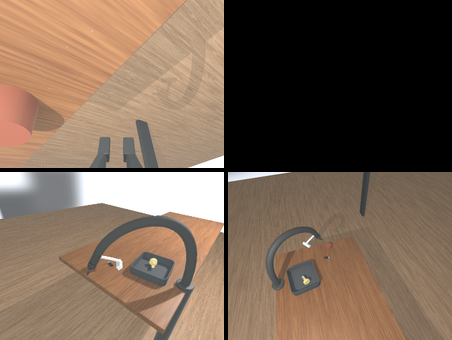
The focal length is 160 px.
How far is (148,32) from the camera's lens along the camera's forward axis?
0.405ft

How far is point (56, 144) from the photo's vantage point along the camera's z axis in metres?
2.292

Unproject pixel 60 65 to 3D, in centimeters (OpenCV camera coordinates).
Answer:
(-4.4, -1.6, 14.1)

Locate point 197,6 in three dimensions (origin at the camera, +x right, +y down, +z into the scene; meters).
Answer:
(0.524, -0.477, 0.976)

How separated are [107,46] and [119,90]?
1.396 m

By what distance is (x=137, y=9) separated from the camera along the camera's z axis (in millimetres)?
109

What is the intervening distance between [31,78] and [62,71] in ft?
0.099

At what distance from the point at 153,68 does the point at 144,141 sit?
899mm

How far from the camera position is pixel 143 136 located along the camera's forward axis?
6.041 ft

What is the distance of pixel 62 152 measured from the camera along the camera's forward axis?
8.343 ft

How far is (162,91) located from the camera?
1591mm

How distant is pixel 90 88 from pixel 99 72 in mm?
25

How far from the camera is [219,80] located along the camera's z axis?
60.62 inches

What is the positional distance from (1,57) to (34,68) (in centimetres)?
2.4

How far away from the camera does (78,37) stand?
123 millimetres

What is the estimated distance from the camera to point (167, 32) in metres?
1.100

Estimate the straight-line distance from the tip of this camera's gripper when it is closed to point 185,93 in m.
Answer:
1.685

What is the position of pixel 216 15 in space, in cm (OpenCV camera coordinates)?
(68.2, -44.8, 102.8)

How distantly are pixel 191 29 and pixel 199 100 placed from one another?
1001 mm
